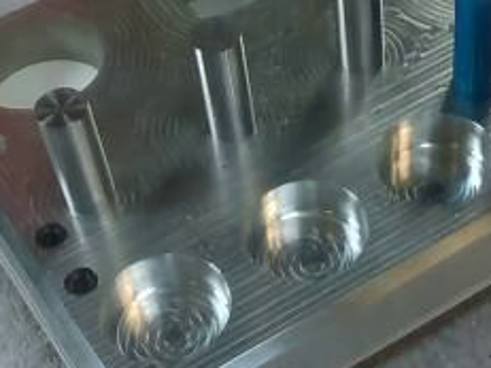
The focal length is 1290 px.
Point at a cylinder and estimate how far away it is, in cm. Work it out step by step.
Position in the image: (73, 143)
Opposite edges: (52, 162), (102, 145)
Apparent size = sqrt((102 - 52)^2 + (162 - 145)^2) = 53 px
Real size ≈ 1.6 cm
Distance = focal length * real size / apparent size = 1290 * 1.6 / 53 = 38.9 cm
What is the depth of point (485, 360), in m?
0.437
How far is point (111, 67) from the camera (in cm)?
45.2
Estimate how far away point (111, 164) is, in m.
0.424
